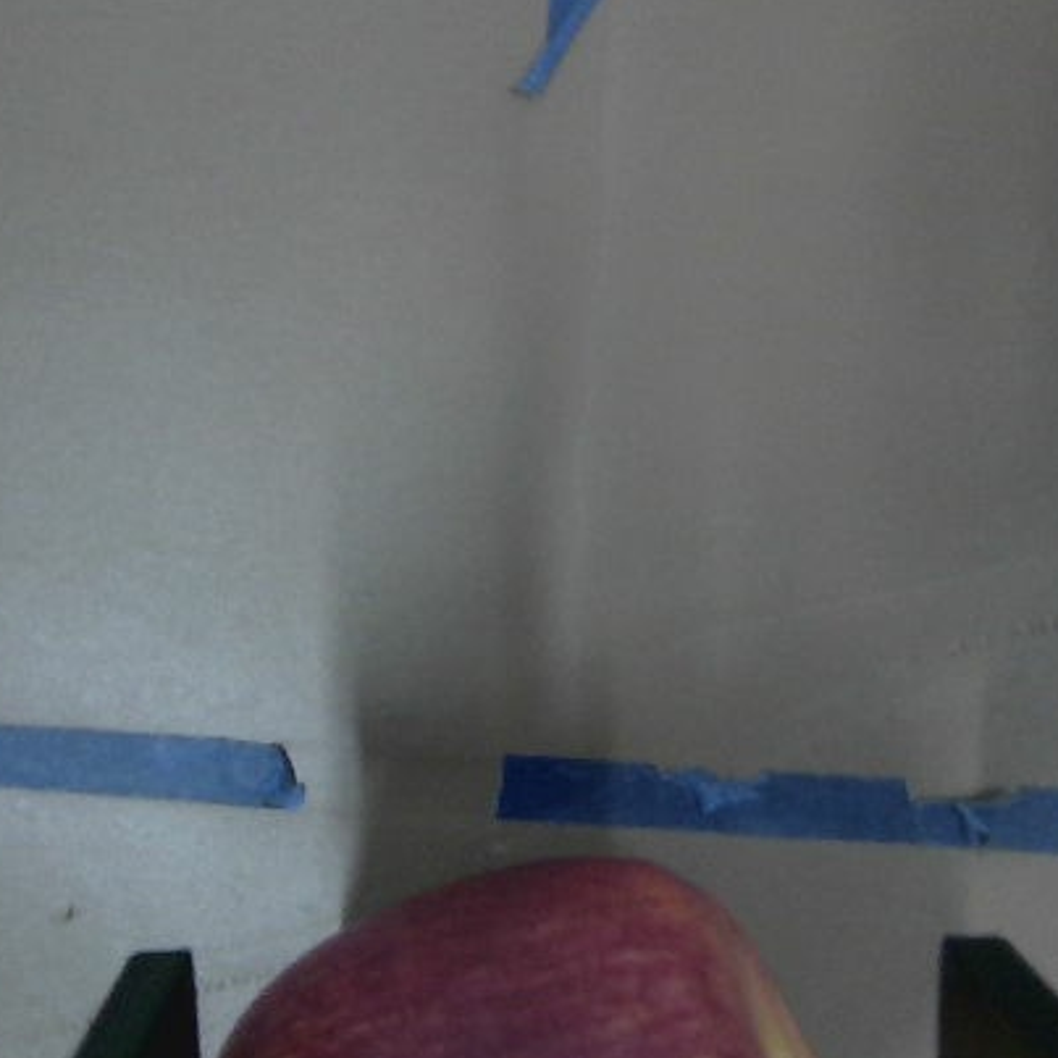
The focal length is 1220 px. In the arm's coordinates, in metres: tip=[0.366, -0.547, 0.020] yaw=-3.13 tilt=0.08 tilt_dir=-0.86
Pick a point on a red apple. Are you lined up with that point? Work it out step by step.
Red apple: at (578, 1009)
Where the gripper would land: (559, 969)
Gap right in the image ≈ 0.002 m
Gap up in the image ≈ 0.004 m
Image right, in the arm's axes = (cos(yaw), sin(yaw)) = (cos(-3.13), sin(-3.13)) = (-1.000, -0.012)
Image up, in the arm's axes = (-sin(yaw), cos(yaw)) = (0.012, -1.000)
Move = gap right × image right + gap up × image up = 0.002 × (-1.000, -0.012) + 0.004 × (0.012, -1.000) = (-0.002, -0.004) m
Target = tip + move = (0.366, -0.547) + (-0.002, -0.004) = (0.364, -0.551) m
Length of the move = √((-0.002)² + (-0.004)²) = 0.004 m
Lined up (within 0.02 m)? 0.004 < 0.02, so yes
